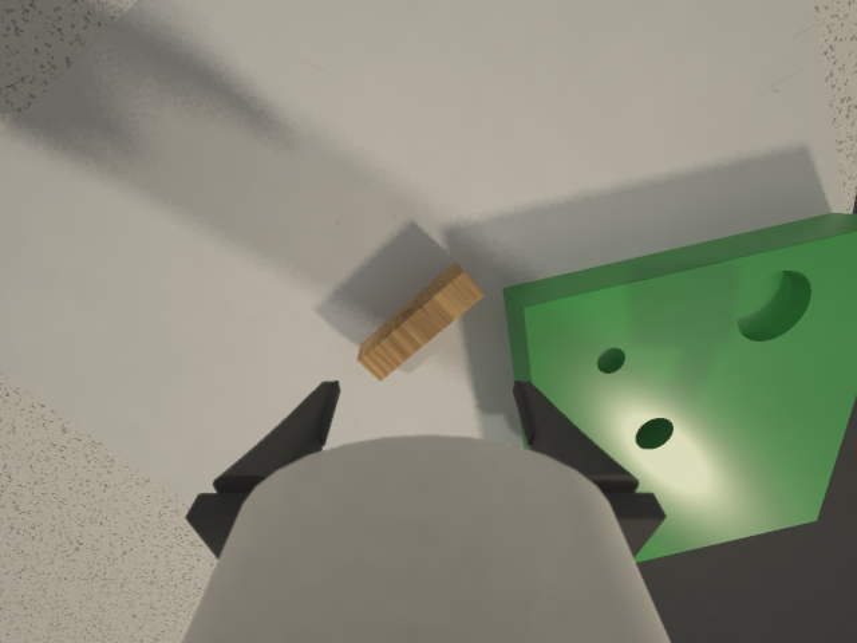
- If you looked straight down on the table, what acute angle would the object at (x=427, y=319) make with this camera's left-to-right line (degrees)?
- ~41°
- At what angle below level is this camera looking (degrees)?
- ~68°
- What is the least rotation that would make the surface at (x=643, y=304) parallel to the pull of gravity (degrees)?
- ~90°
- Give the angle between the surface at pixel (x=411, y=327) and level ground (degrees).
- ~1°
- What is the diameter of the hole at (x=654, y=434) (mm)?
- ~23 mm
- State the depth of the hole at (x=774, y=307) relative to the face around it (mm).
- ~9 mm
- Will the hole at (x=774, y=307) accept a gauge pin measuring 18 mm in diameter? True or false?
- true
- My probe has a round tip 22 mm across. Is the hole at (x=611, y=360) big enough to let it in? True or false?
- false
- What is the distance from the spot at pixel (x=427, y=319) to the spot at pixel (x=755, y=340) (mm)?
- ~177 mm
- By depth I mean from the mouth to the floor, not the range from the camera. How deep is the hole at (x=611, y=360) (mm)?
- ~6 mm
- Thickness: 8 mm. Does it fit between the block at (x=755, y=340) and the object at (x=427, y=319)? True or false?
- true
